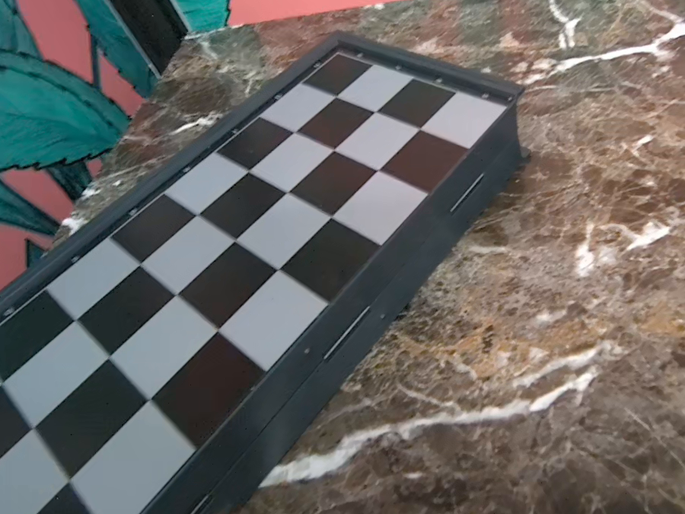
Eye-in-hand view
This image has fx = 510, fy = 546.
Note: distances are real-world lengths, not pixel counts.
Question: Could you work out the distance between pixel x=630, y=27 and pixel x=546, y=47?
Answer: I get 5.3 cm.

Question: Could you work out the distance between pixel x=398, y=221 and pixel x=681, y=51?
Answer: I get 19.8 cm.

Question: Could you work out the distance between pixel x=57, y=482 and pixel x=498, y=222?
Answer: I get 17.5 cm.

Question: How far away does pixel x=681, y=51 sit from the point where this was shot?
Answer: 24.8 cm.

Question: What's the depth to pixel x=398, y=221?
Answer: 20.0 cm or so.

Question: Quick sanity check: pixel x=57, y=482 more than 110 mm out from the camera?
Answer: Yep

